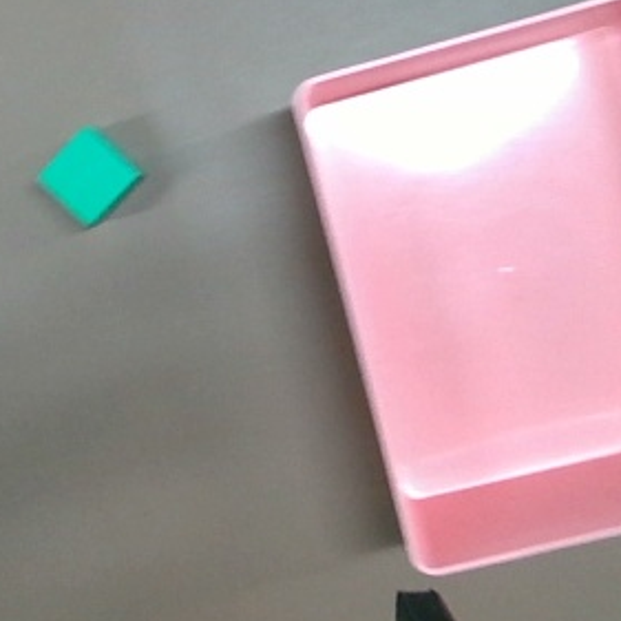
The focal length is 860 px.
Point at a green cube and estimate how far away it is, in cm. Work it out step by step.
Pixel: (91, 173)
Endpoints: (60, 149), (116, 202)
Span in the image = sqrt((116 - 60)^2 + (202 - 149)^2) = 77 px
Real span ≈ 5.2 cm
Depth = focal length * real span / span in the image = 860 * 5.2 / 77 = 58.1 cm
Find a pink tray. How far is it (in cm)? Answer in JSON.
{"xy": [533, 184], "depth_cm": 59.9}
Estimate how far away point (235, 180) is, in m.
0.616
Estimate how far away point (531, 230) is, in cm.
60.4
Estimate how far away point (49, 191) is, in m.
0.627
